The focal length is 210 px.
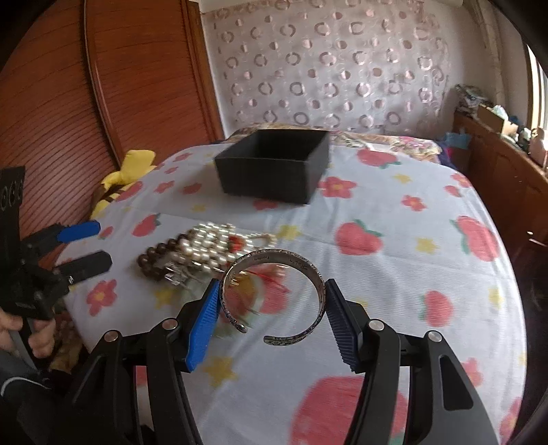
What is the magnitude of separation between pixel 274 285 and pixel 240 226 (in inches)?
3.55

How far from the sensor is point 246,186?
0.266 meters

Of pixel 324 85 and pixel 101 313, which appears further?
pixel 324 85

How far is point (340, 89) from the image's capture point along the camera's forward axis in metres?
1.570

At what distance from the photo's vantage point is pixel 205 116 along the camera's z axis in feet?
3.949

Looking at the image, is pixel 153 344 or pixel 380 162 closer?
pixel 153 344

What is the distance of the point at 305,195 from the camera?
23.8cm

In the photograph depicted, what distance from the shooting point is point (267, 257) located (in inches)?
5.03

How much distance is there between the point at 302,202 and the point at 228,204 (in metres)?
0.099

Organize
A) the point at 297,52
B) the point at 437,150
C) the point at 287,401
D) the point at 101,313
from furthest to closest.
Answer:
the point at 297,52 > the point at 437,150 > the point at 101,313 > the point at 287,401

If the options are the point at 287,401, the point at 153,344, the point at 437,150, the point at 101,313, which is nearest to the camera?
the point at 153,344

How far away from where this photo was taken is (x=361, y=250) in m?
0.187

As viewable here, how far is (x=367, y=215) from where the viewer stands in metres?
0.223

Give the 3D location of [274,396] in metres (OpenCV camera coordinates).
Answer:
(0.001, 0.107, 0.106)

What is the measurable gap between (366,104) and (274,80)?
0.920 m

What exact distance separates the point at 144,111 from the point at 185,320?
1100 mm

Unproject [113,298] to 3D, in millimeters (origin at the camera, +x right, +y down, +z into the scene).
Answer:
(-177, 75, 176)

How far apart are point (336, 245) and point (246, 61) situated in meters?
2.250

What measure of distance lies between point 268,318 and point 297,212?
0.426 ft

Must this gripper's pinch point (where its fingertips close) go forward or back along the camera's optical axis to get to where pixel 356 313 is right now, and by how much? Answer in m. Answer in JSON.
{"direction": "back", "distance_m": 0.046}

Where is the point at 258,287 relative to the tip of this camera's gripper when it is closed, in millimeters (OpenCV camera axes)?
(-14, 11, 45)

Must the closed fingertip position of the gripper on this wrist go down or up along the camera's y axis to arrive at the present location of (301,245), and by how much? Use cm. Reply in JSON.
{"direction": "up", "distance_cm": 2.2}

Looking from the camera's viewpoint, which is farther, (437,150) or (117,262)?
(437,150)

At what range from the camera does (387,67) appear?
1239 millimetres

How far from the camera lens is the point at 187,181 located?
35.2cm

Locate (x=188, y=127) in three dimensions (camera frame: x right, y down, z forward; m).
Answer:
(-0.510, -0.627, 1.091)

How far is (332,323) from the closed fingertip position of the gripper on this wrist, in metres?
0.045
